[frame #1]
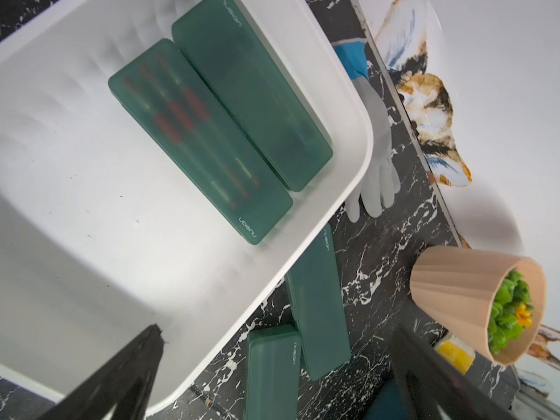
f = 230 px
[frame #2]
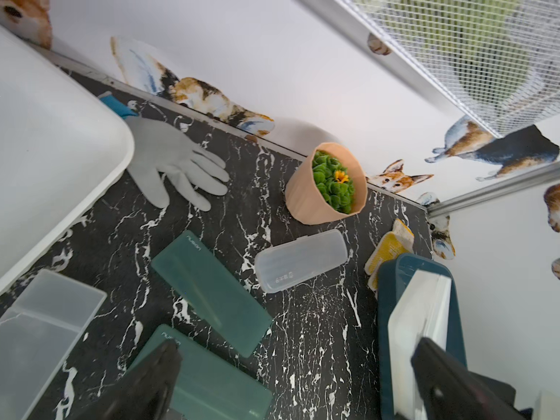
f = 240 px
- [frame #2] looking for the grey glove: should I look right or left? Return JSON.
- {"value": "left"}
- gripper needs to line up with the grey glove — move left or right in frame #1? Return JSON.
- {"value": "right"}
